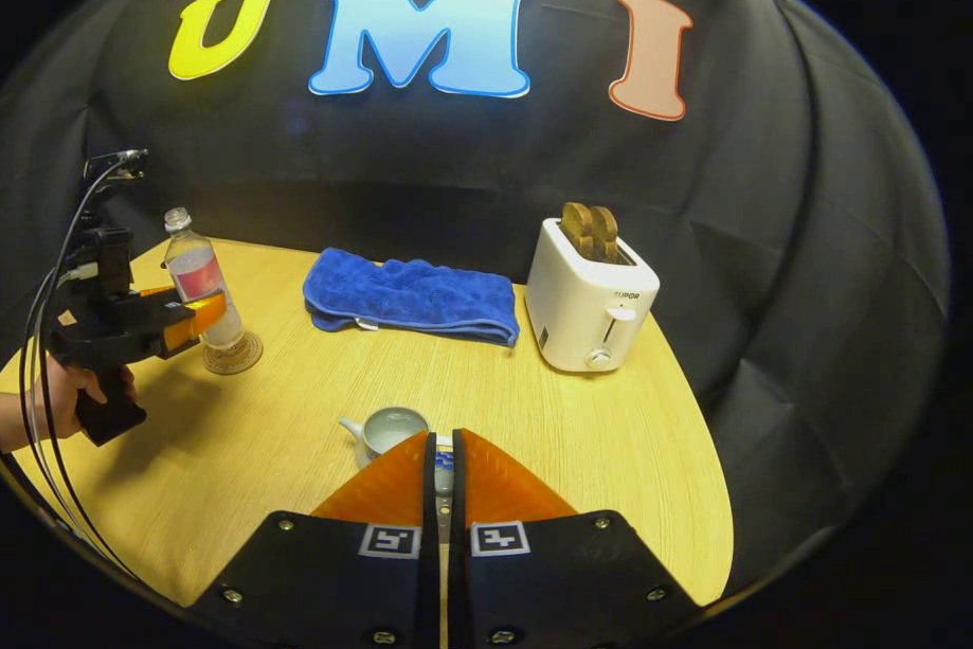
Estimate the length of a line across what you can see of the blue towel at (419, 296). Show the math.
Actual size ≈ 33.4 cm
Edge pixels: (303, 287), (514, 305)
Size in the image = sqrt((514 - 303)^2 + (305 - 287)^2) = 212 px
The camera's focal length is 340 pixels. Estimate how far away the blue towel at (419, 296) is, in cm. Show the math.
Depth = focal length * actual size / size in the image = 340 * 33.4 / 212 = 53.6 cm
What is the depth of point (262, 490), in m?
0.23
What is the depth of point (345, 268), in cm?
56.2
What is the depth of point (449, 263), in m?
0.63
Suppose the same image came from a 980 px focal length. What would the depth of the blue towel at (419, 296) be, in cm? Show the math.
Depth = focal length * actual size / size in the image = 980 * 33.4 / 212 = 154.4 cm
